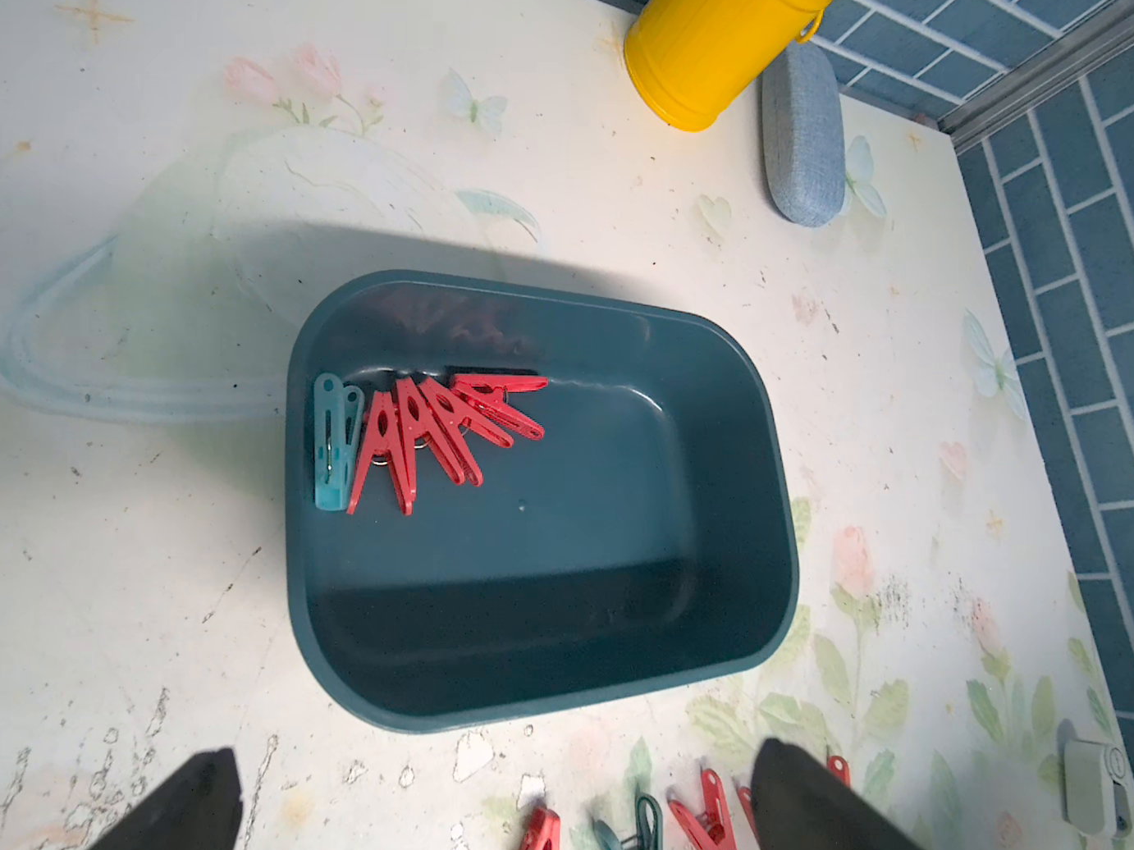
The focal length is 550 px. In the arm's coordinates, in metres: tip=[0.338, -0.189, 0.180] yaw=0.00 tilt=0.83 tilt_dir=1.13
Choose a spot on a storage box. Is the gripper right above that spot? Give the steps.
Storage box: at (536, 623)
Going straight down, the gripper lands at: (331, 657)
Error right in the picture ~ 0.100 m
Error up in the picture ~ 0.012 m
Picture right, in the arm's axes = (cos(yaw), sin(yaw)) = (cos(0.00), sin(0.00)) = (1.000, 0.000)
Picture up, in the arm's axes = (-sin(yaw), cos(yaw)) = (0.000, 1.000)
Move = error right * picture right + error up * picture up = 0.100 * (1.000, 0.000) + 0.012 * (0.000, 1.000) = (0.100, 0.012) m
Target = tip + move = (0.338, -0.189) + (0.100, 0.012) = (0.438, -0.177) m
Distance to move = sqrt(0.100**2 + 0.012**2) = 0.101 m
Lined up (within 0.02 m)? 0.101 >= 0.02, so no
